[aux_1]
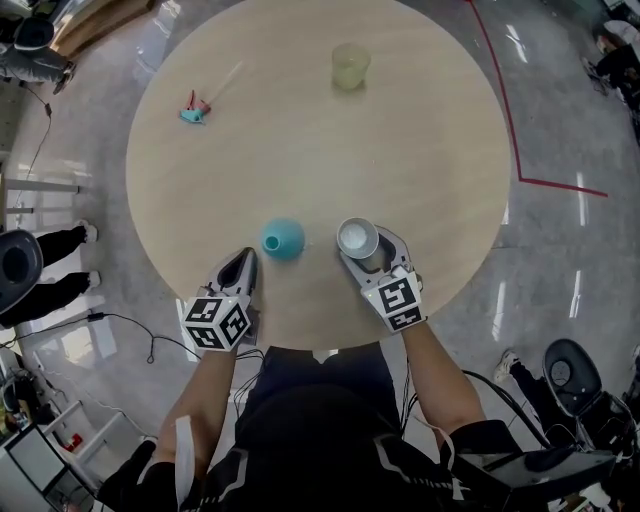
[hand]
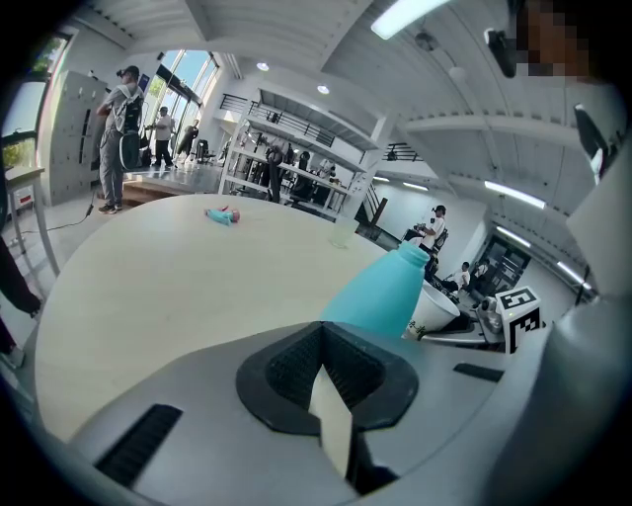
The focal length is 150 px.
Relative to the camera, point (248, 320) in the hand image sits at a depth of 15.0 cm.
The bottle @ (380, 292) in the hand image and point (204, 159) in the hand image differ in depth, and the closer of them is the bottle @ (380, 292) in the hand image.
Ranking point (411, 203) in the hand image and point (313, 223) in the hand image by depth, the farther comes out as point (411, 203) in the hand image.
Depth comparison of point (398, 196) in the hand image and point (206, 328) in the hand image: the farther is point (398, 196) in the hand image.
